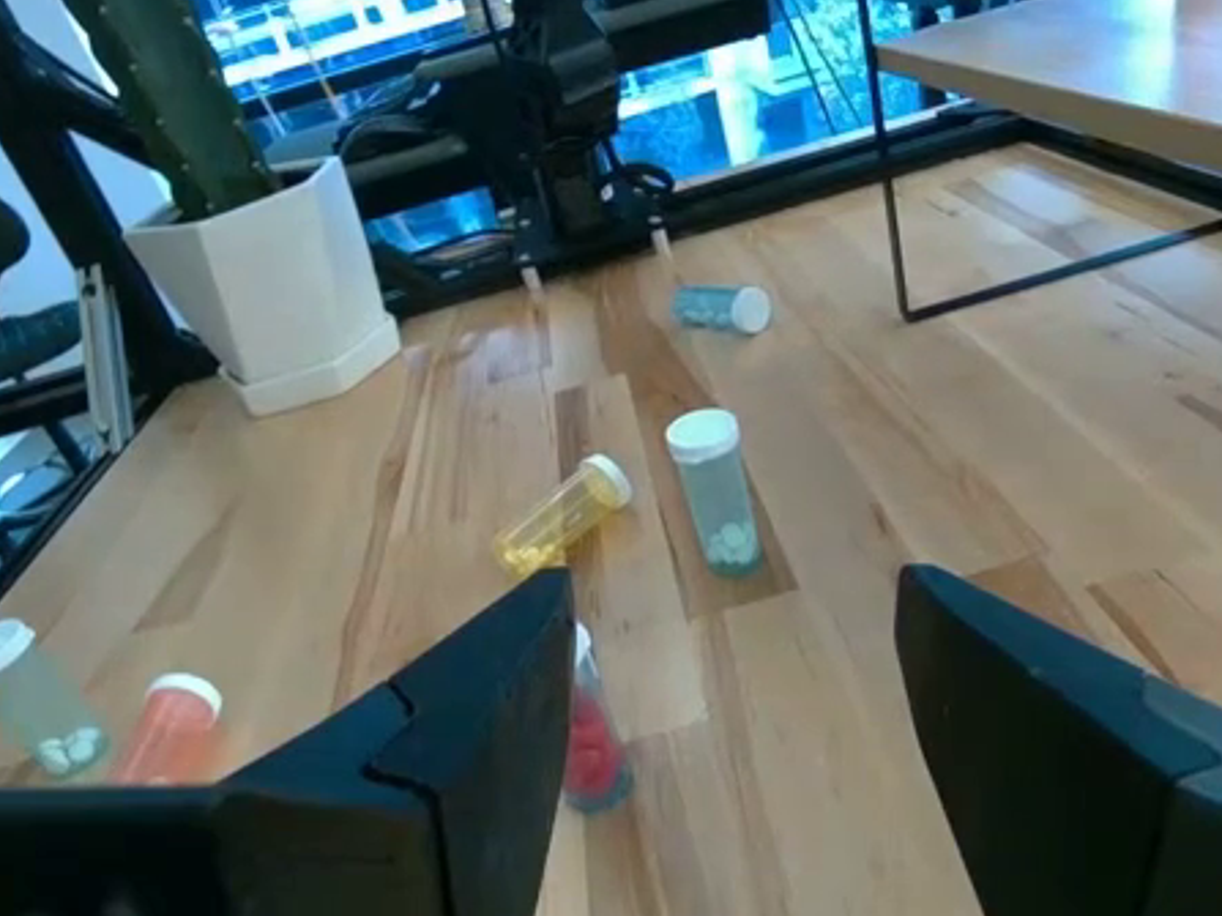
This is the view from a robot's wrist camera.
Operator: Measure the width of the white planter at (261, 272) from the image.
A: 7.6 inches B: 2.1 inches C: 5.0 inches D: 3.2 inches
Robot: C
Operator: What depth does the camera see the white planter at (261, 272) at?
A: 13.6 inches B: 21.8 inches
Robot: B
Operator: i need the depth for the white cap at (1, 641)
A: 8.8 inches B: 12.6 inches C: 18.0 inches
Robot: B
